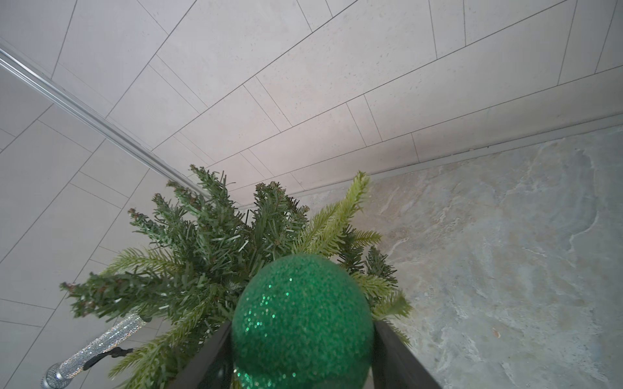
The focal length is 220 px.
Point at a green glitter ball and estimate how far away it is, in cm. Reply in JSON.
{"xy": [301, 324], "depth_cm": 7.2}
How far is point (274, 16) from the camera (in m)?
0.344
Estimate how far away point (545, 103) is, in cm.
37.4
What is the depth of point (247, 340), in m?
0.076
